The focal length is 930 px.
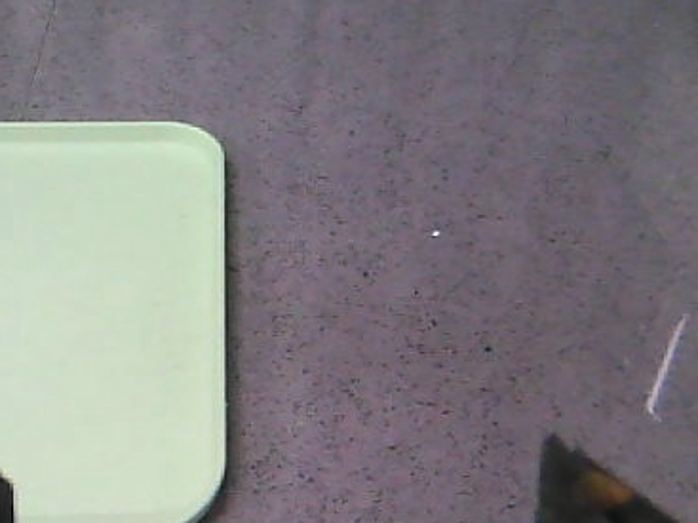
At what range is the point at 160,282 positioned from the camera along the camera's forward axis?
0.44 meters

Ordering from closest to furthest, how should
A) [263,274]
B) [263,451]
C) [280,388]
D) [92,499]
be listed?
1. [92,499]
2. [263,451]
3. [280,388]
4. [263,274]

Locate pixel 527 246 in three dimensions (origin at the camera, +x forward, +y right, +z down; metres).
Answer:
(0.477, 0.088, -0.007)

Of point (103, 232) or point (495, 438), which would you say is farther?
point (103, 232)

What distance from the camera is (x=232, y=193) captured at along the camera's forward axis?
1.622 feet

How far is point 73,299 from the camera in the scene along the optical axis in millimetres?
424

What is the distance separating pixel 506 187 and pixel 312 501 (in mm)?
226

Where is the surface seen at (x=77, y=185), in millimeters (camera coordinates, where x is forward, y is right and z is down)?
(486, -144, -41)

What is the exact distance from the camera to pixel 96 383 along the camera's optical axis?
38.7cm

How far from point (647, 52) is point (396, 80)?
16.7cm

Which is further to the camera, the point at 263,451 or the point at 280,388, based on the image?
the point at 280,388

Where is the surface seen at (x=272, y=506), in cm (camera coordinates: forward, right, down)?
(35.2, -2.9, 9.3)

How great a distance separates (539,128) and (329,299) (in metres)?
0.19

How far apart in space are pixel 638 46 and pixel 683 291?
234 mm

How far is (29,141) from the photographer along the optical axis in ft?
1.67

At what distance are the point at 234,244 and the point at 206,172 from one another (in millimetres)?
59

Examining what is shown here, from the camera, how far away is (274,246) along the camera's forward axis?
46.4 centimetres

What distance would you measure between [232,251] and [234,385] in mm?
87

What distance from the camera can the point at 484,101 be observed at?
576 mm

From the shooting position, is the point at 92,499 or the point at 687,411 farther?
the point at 687,411

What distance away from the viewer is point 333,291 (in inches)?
17.41

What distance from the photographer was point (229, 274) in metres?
0.45

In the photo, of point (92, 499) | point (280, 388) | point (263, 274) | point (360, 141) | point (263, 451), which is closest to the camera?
point (92, 499)
